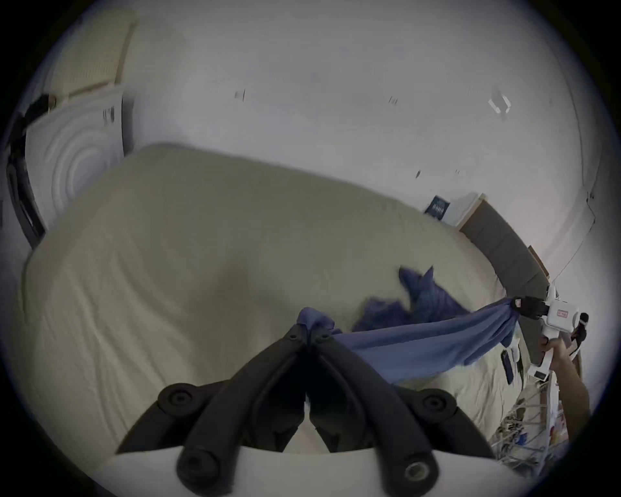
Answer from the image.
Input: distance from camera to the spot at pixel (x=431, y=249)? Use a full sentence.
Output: The camera sees the spot at pixel (x=431, y=249) at a depth of 63.9 centimetres.
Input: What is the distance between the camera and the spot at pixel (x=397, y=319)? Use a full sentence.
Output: From the viewpoint of this photo, the spot at pixel (x=397, y=319) is 32.8 centimetres away.
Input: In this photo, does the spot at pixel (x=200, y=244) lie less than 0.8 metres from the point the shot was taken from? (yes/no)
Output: yes
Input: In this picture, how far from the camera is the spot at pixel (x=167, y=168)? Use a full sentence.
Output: The depth of the spot at pixel (x=167, y=168) is 45.8 centimetres.
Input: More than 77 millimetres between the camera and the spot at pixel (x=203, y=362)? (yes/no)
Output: yes
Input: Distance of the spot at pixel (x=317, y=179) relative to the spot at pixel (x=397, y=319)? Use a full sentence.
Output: The vector from the spot at pixel (x=397, y=319) to the spot at pixel (x=317, y=179) has a length of 61.2 centimetres.
